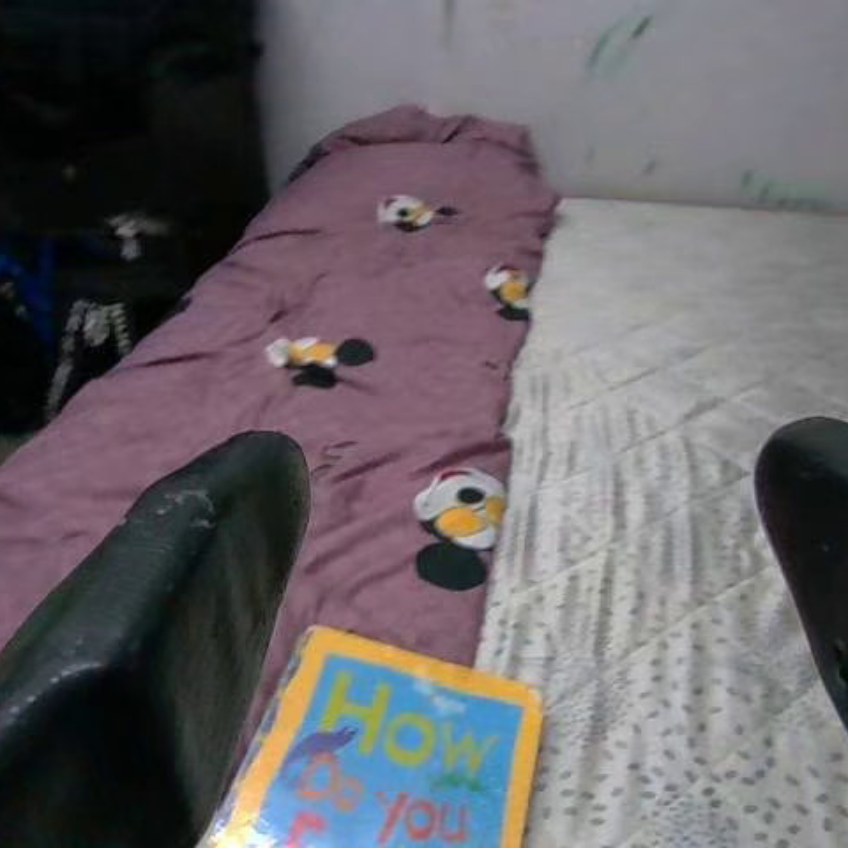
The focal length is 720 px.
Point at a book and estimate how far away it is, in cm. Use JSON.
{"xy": [386, 764], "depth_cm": 40.8}
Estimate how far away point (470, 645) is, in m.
0.508
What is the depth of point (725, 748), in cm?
45.3
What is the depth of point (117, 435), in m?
0.690
